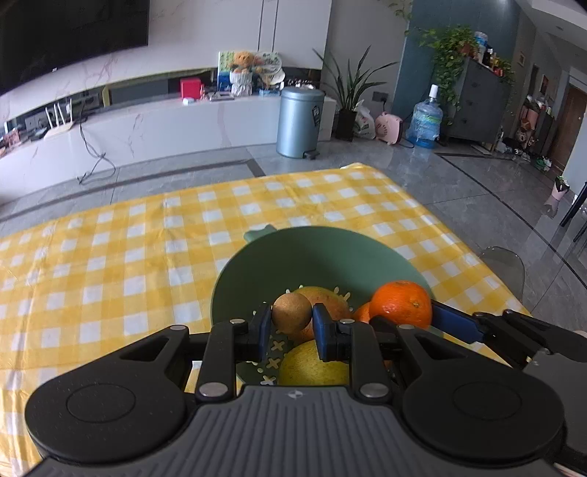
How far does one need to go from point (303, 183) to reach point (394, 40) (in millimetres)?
2157

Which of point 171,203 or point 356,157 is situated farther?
point 356,157

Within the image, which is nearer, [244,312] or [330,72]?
[244,312]

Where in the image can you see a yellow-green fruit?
(312, 363)

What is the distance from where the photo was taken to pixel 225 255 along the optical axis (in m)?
0.35

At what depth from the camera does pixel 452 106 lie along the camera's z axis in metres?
2.04

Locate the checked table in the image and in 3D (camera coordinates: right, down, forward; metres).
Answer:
(109, 257), at (-0.263, 0.017, 0.325)

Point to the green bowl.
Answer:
(319, 252)

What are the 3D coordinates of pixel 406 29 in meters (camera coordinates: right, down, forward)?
(0.958, -1.846, 1.653)

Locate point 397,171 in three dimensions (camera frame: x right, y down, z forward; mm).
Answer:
(652, -468, 1620)

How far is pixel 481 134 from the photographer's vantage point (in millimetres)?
2424

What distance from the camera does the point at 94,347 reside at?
0.23m

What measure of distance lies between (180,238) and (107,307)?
0.15 metres

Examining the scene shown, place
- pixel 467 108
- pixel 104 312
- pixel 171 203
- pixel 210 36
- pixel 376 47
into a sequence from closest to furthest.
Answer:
1. pixel 104 312
2. pixel 171 203
3. pixel 210 36
4. pixel 376 47
5. pixel 467 108

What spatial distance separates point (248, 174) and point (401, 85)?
1748 millimetres

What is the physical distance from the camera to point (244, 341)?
0.334ft

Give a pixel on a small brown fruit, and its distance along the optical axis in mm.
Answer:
(291,312), 144 mm

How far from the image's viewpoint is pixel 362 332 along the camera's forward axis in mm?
95

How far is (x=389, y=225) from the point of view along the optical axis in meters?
0.44

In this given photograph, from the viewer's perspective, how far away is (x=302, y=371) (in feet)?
0.63

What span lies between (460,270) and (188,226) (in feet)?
1.41
